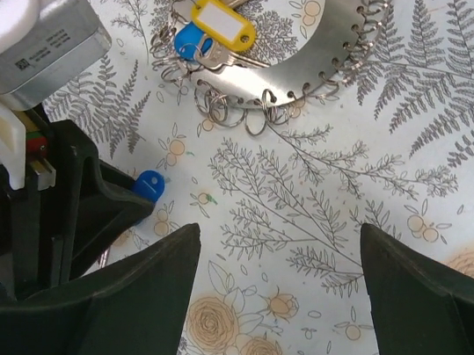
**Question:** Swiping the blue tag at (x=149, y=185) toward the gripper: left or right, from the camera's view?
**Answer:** right

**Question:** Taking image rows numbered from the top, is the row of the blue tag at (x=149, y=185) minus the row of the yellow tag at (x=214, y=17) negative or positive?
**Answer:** positive

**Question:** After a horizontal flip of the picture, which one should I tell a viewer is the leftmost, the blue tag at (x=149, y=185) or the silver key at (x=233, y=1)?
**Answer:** the silver key

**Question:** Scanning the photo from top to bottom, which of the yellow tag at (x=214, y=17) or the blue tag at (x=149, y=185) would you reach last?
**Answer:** the blue tag

